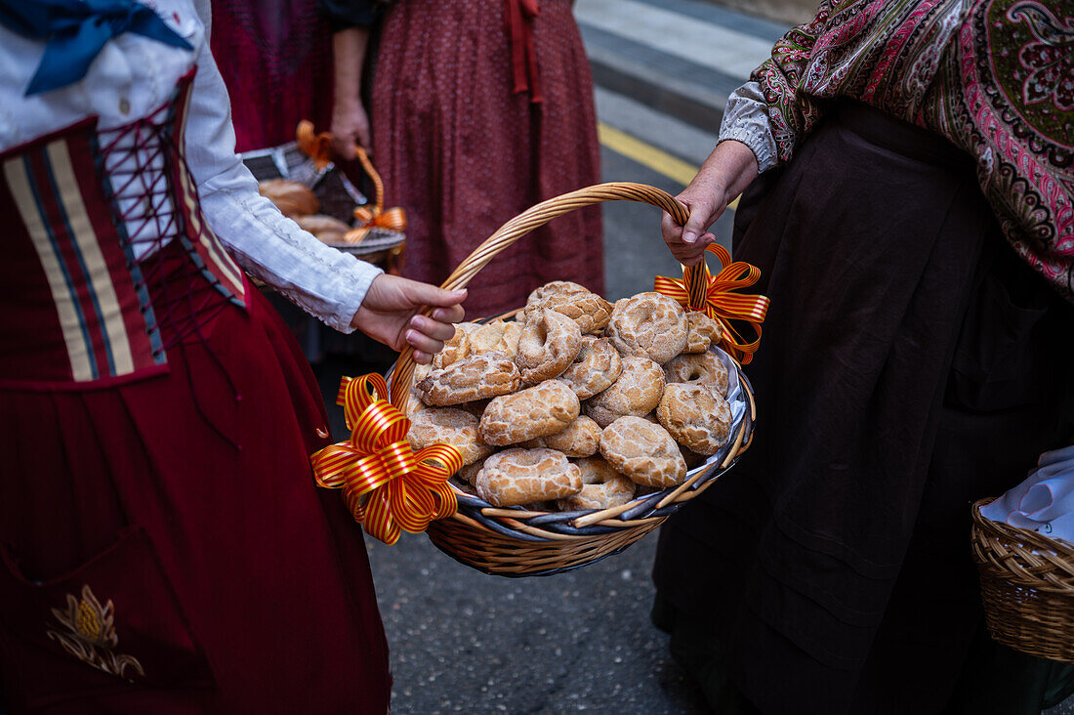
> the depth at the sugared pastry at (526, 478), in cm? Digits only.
116.9
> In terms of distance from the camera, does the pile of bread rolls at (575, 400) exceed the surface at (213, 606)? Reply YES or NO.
YES.
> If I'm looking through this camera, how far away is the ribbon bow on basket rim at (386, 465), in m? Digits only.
1.100
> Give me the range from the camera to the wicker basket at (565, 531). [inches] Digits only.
44.0
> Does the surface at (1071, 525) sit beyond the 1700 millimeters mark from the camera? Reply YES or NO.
NO.
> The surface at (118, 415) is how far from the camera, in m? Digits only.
0.989
